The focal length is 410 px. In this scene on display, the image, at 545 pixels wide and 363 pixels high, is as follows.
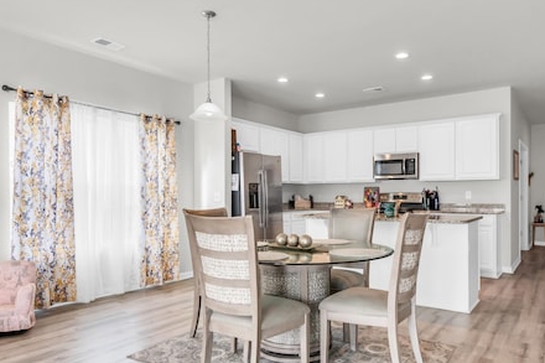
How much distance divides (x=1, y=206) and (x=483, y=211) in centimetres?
584

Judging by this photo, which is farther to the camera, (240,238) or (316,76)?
(316,76)

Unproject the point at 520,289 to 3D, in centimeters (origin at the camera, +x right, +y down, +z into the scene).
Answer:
(297, 129, 469)

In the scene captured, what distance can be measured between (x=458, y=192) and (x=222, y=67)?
3966 mm

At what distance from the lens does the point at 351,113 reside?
7.24 m

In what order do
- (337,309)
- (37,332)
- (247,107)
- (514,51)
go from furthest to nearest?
(247,107), (514,51), (37,332), (337,309)

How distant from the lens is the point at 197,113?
11.7ft

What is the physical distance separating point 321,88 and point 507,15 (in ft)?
9.06

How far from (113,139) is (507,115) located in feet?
17.2

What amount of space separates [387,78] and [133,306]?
4.11 metres

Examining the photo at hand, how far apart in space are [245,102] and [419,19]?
11.5 ft

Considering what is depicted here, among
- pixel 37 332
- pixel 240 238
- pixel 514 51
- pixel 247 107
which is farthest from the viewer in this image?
pixel 247 107

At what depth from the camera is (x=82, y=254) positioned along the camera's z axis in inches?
178

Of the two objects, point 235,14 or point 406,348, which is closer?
point 406,348

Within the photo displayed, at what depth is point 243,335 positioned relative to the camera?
85.8 inches

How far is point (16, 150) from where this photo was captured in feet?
13.1

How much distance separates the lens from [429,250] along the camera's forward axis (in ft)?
13.1

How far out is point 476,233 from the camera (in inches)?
162

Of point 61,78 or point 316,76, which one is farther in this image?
point 316,76

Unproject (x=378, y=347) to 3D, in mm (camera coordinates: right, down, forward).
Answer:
(779, 1219, 2920)

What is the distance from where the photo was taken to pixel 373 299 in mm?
2507

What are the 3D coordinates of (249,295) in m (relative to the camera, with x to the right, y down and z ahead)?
(-0.12, 0.60, 2.14)

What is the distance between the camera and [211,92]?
557 centimetres
